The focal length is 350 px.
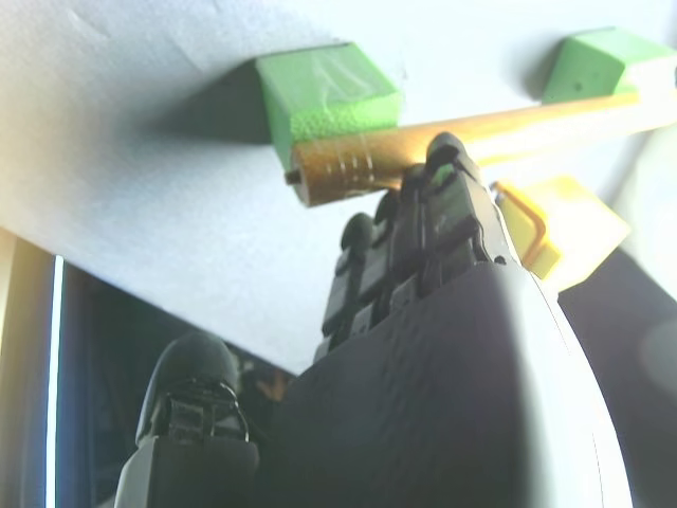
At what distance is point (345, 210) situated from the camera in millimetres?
320

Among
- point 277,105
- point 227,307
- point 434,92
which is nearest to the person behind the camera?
point 277,105

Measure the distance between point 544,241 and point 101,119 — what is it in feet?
1.26

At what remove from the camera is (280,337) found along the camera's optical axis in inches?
17.94

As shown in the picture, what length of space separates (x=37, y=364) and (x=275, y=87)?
0.48 meters

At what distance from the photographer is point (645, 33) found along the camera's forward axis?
0.30 m

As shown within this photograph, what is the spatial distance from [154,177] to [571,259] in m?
0.40

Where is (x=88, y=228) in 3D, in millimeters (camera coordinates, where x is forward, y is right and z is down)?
(228, -181, -28)

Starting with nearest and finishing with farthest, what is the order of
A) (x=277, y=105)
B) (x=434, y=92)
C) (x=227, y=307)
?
1. (x=277, y=105)
2. (x=434, y=92)
3. (x=227, y=307)

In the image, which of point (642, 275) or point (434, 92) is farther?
point (642, 275)

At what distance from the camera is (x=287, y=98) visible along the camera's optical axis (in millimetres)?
167

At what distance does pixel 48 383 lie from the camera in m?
0.42

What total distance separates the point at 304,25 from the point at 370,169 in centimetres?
9.5

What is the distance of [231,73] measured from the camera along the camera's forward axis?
194 mm

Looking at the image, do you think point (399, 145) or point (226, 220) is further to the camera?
point (226, 220)

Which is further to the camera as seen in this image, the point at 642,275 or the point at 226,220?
the point at 642,275

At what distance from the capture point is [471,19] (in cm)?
22.9

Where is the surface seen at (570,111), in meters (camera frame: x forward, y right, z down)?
(0.219, 0.132, -0.101)

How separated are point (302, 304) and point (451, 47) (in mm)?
293

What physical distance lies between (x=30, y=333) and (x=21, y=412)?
111 millimetres

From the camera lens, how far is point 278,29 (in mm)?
186

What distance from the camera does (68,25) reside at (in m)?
0.15

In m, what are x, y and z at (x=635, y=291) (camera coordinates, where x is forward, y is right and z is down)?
(0.588, 0.464, 0.036)
